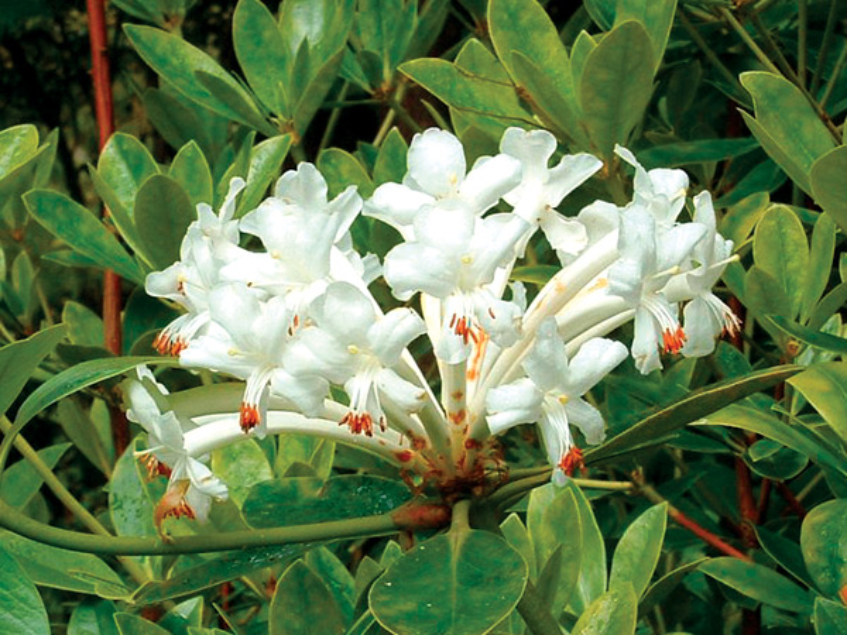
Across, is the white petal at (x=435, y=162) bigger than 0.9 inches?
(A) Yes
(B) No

(B)

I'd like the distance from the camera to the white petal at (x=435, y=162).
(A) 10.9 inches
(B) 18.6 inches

(B)

